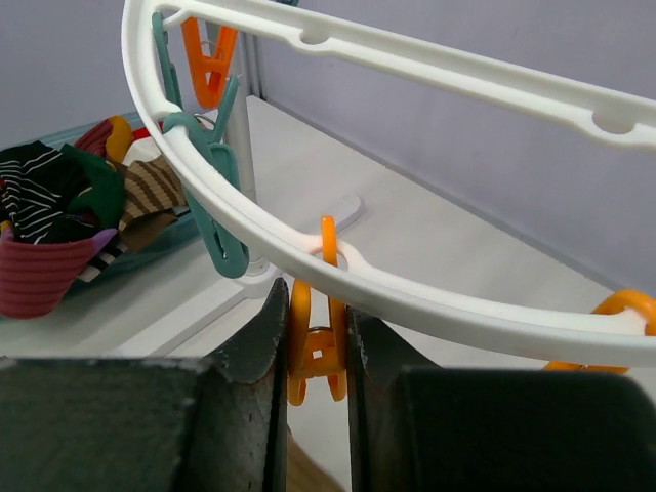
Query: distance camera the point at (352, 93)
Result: roughly 67.3 centimetres
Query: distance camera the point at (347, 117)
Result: roughly 70.7 centimetres
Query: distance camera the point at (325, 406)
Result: roughly 38.1 centimetres
